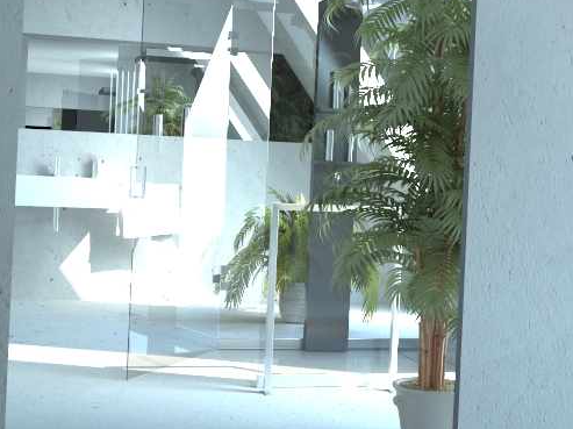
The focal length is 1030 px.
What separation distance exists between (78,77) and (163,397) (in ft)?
2.52

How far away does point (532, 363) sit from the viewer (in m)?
2.66

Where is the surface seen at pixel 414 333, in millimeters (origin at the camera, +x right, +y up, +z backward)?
(321, -297, -2592)

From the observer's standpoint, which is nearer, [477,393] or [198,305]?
[198,305]

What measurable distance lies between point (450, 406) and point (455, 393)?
0.11 ft

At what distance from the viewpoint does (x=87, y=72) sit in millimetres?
2363

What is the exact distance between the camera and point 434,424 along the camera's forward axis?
2618 millimetres

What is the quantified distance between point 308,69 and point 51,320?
0.84 m

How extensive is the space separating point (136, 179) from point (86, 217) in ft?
0.47

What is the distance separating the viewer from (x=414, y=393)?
2.60 m

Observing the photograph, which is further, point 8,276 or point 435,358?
point 435,358

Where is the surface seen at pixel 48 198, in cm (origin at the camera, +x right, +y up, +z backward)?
(-54, 4, -236)

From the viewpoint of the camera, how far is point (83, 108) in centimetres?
236

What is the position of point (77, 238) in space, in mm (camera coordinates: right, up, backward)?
(-478, -55, -2378)

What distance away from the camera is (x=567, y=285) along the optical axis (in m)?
2.67

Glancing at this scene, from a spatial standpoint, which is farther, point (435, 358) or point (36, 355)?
point (435, 358)

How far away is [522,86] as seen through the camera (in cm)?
261

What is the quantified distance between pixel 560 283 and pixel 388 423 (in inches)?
22.7

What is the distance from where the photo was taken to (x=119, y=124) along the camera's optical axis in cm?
239

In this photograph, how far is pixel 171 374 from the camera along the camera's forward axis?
2.45m

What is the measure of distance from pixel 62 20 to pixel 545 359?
1473 millimetres
